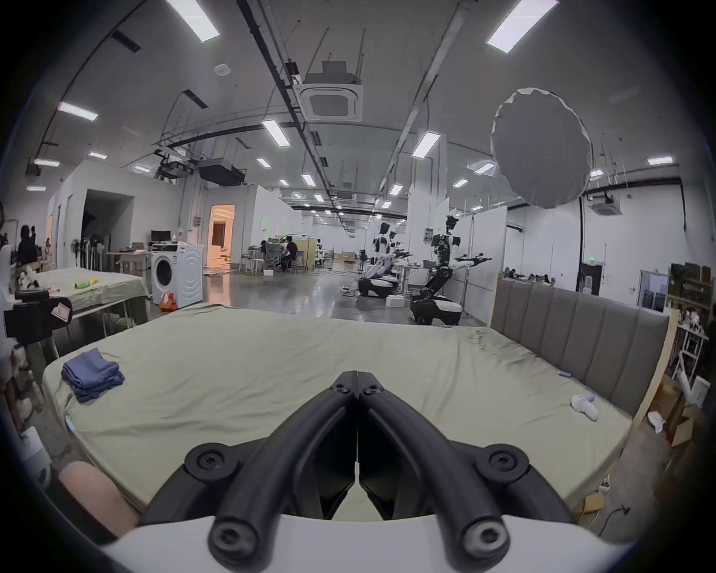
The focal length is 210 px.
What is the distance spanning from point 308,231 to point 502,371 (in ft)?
28.219

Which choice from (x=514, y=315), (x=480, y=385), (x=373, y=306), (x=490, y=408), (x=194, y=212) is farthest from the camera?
(x=194, y=212)

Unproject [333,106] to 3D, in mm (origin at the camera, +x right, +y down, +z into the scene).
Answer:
(-409, -2987, 2662)

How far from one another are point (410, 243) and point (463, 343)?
582.1cm

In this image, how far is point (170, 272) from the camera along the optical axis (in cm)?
208.1

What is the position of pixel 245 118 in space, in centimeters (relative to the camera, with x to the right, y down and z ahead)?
(-365.3, -549.8, 483.8)

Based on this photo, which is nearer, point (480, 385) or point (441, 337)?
point (480, 385)

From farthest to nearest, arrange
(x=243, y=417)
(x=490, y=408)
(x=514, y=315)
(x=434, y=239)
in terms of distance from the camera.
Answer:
1. (x=434, y=239)
2. (x=514, y=315)
3. (x=490, y=408)
4. (x=243, y=417)

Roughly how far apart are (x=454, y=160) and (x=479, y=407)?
9.026m

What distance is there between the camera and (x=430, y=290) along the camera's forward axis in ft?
9.407

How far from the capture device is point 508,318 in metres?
1.080

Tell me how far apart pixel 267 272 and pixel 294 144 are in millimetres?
5133

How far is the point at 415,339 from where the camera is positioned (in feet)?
3.360

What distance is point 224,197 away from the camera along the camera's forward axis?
21.807 feet

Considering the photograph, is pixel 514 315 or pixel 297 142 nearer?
pixel 514 315

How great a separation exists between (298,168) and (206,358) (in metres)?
9.719

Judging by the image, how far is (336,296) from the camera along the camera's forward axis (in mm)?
4283

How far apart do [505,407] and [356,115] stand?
4.190 metres

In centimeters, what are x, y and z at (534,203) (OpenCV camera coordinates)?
(127.2, -60.5, 110.3)

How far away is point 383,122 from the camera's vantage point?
5.560 metres

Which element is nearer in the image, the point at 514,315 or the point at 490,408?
the point at 490,408

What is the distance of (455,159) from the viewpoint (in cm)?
684.4

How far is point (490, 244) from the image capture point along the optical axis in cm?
278.0
